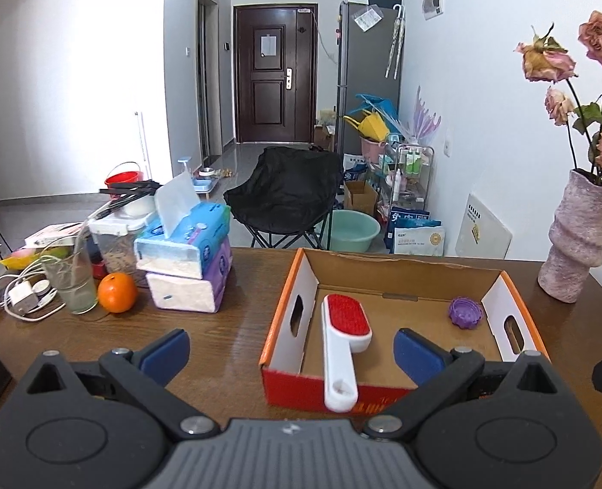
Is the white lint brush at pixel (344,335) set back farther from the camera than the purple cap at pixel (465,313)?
no
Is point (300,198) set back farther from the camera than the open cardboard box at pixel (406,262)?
yes
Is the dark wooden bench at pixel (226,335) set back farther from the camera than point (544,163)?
no
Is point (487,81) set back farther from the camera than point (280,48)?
no
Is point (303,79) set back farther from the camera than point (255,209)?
yes
